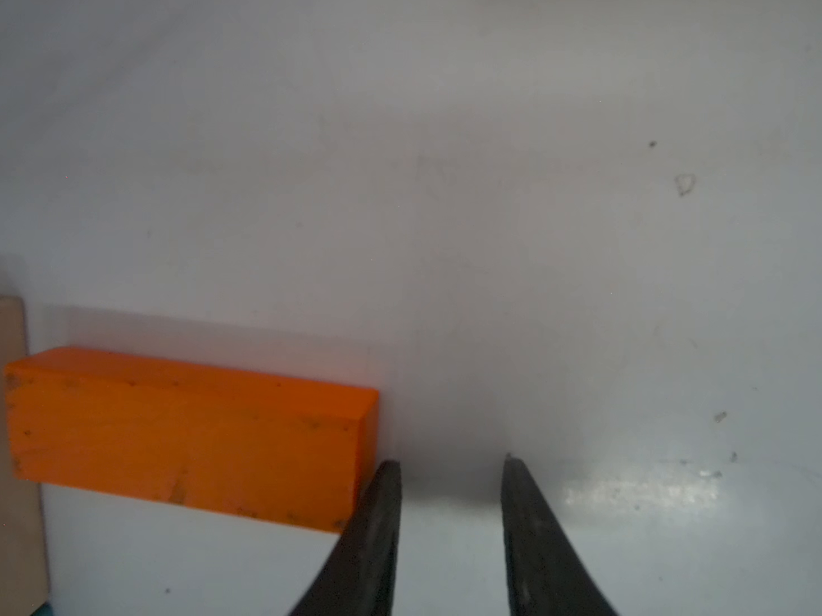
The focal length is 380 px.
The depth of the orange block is 9 centimetres.
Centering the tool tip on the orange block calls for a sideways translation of 6 centimetres to the left.
